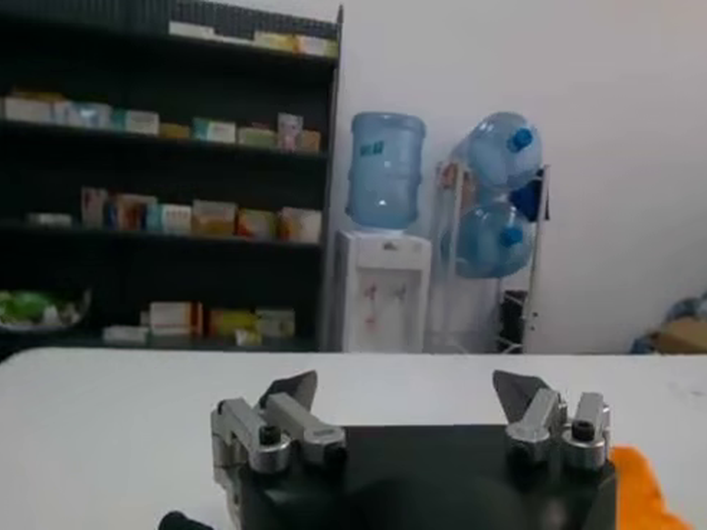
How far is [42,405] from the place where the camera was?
470 mm

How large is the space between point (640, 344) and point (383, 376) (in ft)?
6.42

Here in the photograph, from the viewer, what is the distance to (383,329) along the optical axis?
166.2cm

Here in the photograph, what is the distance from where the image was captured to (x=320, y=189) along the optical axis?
1871 mm

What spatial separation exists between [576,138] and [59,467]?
7.172ft

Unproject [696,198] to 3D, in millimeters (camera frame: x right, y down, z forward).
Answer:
(1660, -325, 2182)

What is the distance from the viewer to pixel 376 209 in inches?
65.39

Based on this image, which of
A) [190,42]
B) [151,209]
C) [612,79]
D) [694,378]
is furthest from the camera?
[612,79]

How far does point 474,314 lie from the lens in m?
2.08

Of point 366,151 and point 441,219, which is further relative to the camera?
point 441,219

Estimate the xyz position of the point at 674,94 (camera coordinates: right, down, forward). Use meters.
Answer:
(1.474, -0.783, 2.080)

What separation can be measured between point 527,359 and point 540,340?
5.312ft

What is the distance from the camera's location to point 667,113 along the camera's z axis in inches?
82.32

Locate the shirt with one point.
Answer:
(640, 486)

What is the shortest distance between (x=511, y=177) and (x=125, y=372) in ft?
4.56

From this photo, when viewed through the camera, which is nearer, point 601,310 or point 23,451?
point 23,451

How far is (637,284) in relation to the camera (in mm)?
2206

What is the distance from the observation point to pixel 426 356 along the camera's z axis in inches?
26.66
